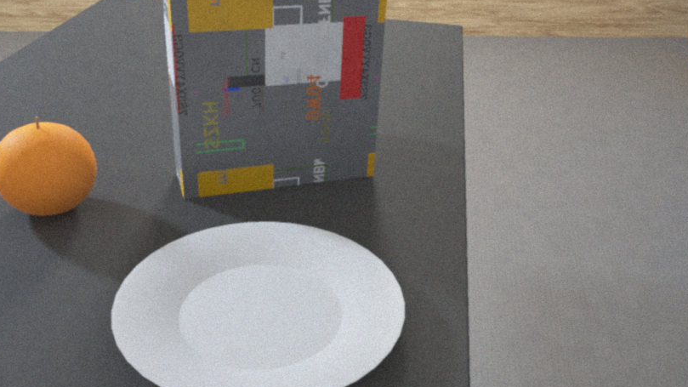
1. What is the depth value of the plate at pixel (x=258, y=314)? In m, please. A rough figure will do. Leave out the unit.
0.52
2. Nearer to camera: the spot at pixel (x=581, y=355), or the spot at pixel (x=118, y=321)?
spot at pixel (x=118, y=321)
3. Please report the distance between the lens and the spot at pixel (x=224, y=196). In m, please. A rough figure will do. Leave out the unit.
0.67
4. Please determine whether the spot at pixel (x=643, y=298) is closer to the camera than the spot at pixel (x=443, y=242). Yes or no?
No
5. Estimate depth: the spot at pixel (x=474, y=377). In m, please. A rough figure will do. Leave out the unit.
1.50
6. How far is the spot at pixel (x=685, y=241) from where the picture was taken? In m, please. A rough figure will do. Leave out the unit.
1.99
